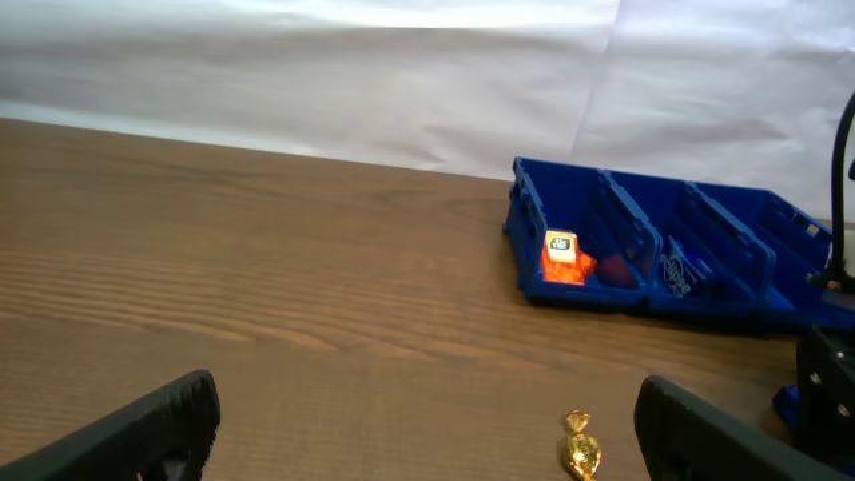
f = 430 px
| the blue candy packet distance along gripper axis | 11.9 inches |
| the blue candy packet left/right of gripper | right |
